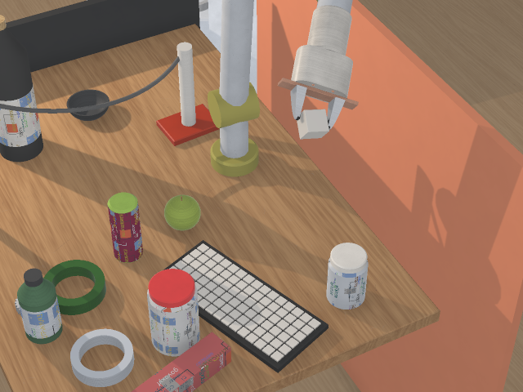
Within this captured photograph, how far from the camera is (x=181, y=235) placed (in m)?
2.07

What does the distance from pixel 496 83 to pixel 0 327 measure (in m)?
2.36

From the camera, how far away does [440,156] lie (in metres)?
2.11

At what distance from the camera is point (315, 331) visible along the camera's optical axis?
1883 millimetres

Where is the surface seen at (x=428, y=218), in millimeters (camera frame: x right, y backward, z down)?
(336, -2229, 45)

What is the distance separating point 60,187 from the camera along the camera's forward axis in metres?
2.17

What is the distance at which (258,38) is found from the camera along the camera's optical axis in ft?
8.90

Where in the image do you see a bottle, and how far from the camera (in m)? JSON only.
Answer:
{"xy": [39, 308], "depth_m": 1.820}

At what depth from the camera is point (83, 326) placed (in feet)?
6.27

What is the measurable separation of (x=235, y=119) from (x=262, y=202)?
0.17 metres

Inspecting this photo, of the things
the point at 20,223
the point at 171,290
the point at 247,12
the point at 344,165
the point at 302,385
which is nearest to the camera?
the point at 171,290

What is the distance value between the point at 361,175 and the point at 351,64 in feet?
2.27

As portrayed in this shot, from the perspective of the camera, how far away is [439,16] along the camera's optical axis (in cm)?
411.1

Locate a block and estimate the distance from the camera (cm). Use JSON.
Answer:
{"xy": [313, 124], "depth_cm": 172.6}

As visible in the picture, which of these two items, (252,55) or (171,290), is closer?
(171,290)

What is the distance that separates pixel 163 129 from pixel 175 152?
65mm

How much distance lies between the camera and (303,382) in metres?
2.89

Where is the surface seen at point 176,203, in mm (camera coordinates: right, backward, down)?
(-157, -2044, 14)

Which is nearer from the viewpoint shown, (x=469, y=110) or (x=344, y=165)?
(x=469, y=110)
